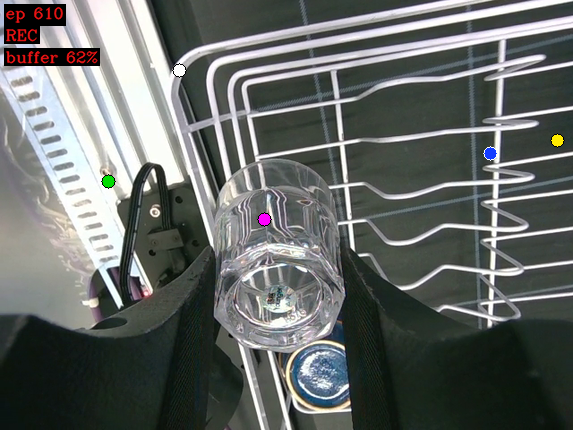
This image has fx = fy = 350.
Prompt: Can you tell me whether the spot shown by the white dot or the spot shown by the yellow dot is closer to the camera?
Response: The spot shown by the white dot

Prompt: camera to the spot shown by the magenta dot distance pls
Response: About 139 millimeters

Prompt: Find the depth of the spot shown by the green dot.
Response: About 288 millimeters

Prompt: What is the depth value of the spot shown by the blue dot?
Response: About 269 millimeters

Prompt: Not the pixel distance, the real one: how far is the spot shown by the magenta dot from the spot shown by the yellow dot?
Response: About 253 millimeters

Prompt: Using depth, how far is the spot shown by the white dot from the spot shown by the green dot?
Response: About 173 millimeters

